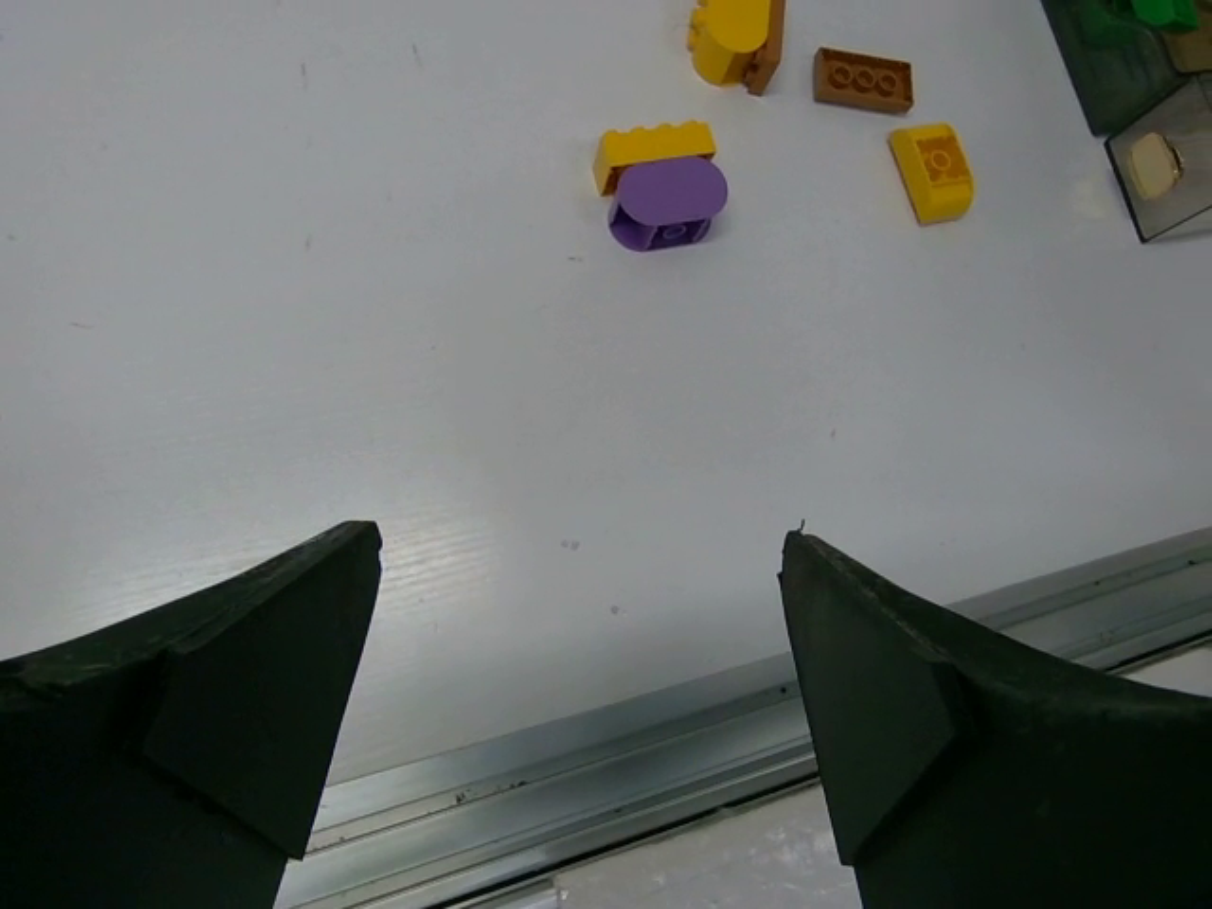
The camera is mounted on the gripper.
> If the purple rounded brick located at (x=667, y=199) is tapped gently on its left side as the camera sees it, so it shifts a bit, are the yellow lego located at (x=928, y=152) and the purple rounded brick located at (x=667, y=199) closer together or further apart afterwards? Format: JSON
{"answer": "closer together"}
> Of the yellow lego located at (x=928, y=152) or the purple rounded brick located at (x=667, y=199), which would a left-moving sweep hit last? Format: JSON
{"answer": "the purple rounded brick"}
